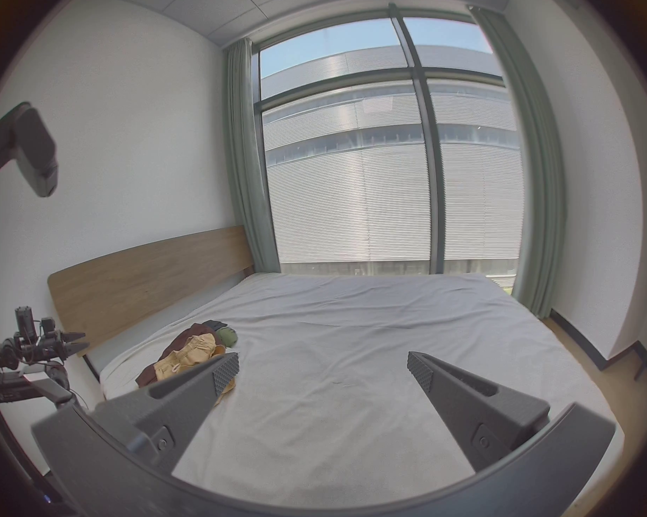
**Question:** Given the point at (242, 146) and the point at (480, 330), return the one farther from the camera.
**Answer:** point at (242, 146)

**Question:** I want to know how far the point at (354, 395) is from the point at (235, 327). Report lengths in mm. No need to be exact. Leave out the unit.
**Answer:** 654

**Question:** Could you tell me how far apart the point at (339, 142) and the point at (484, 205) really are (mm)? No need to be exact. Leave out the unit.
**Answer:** 1214

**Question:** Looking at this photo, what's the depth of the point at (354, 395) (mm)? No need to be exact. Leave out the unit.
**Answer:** 435

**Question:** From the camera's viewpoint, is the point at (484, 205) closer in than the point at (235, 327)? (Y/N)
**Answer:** N

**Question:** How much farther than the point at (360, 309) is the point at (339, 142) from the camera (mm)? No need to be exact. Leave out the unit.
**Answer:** 421

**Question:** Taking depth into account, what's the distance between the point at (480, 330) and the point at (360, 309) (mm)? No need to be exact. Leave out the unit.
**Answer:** 564

